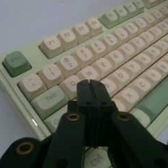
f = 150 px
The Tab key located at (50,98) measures 0.016 metres across.
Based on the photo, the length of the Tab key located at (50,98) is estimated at 0.026 metres.
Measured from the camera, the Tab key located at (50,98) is 0.121 metres away.
